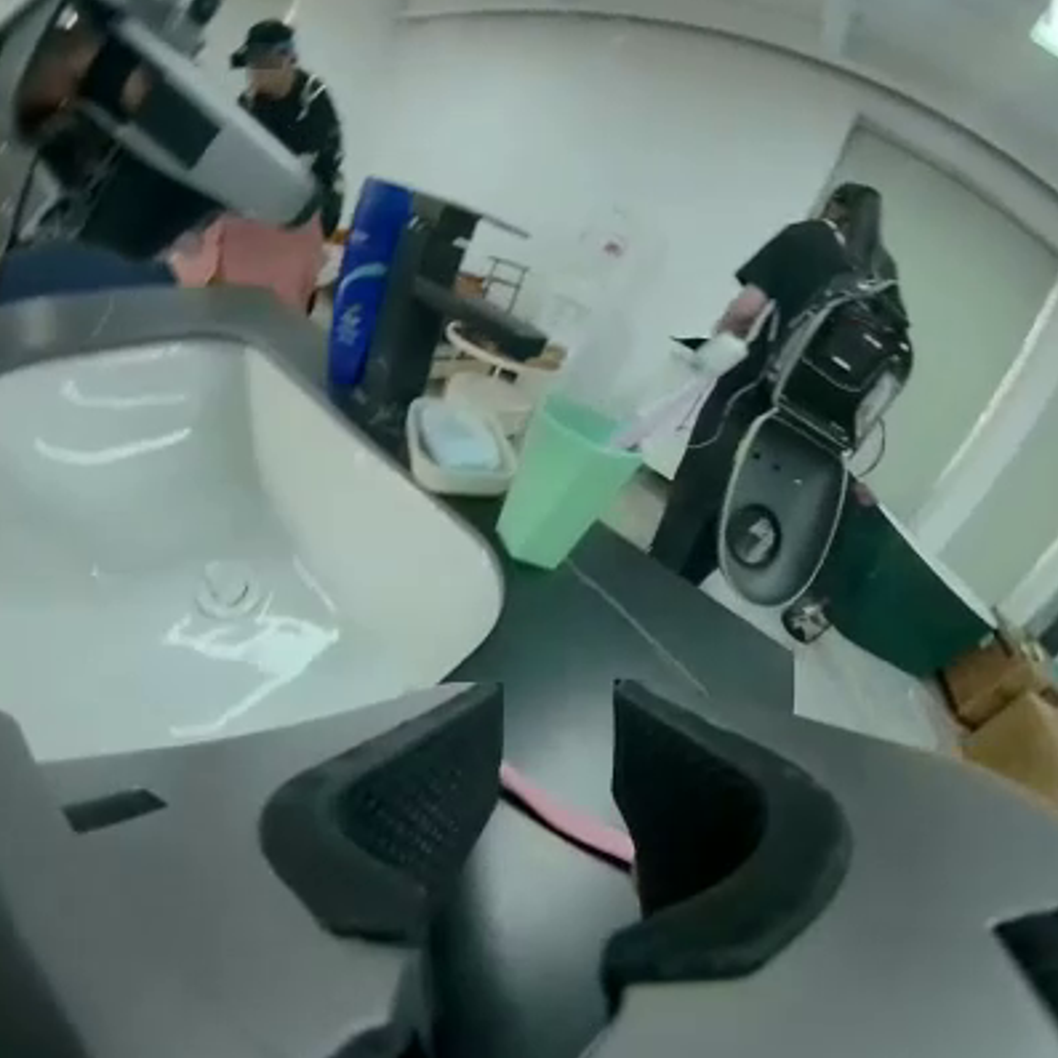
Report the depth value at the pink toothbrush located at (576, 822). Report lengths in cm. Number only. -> 12.6
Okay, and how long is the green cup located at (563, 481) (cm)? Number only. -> 10.8
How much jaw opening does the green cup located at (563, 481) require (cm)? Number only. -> 5.7
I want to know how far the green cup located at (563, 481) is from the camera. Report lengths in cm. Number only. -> 21.2
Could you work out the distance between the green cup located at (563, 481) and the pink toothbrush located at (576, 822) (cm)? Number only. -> 15.6
